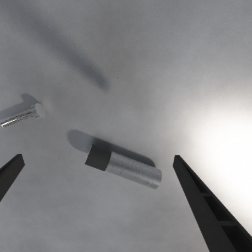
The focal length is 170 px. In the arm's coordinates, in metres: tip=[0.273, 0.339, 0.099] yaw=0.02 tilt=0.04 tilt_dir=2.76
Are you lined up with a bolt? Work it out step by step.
Bolt: pixel (35, 112)
Where the gripper would land: (104, 127)
Offset right in the image ≈ -0.050 m
Offset up in the image ≈ 0.018 m
Image right, in the arm's axes = (cos(yaw), sin(yaw)) = (cos(0.02), sin(0.02)) = (1.000, 0.020)
Image up, in the arm's axes = (-sin(yaw), cos(yaw)) = (-0.020, 1.000)
Move = offset right × image right + offset up × image up = -0.050 × (1.000, 0.020) + 0.018 × (-0.020, 1.000) = (-0.050, 0.017) m
Goal = tip + move = (0.273, 0.339) + (-0.050, 0.017) = (0.223, 0.356) m
Distance to move = √((-0.050)² + 0.017²) = 0.053 m
Lined up (within 0.02 m)? 0.053 ≥ 0.02, so no
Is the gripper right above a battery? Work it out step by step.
Battery: pixel (123, 167)
Where the gripper would land: (104, 127)
Offset right in the image ≈ 0.016 m
Offset up in the image ≈ -0.027 m
Image right, in the arm's axes = (cos(yaw), sin(yaw)) = (cos(0.02), sin(0.02)) = (1.000, 0.020)
Image up, in the arm's axes = (-sin(yaw), cos(yaw)) = (-0.020, 1.000)
Move = offset right × image right + offset up × image up = 0.016 × (1.000, 0.020) + (-0.027) × (-0.020, 1.000) = (0.017, -0.027) m
Goal = tip + move = (0.273, 0.339) + (0.017, -0.027) = (0.290, 0.312) m
Distance to move = √(0.017² + (-0.027)²) = 0.032 m
Lined up (within 0.02 m)? 0.032 ≥ 0.02, so no
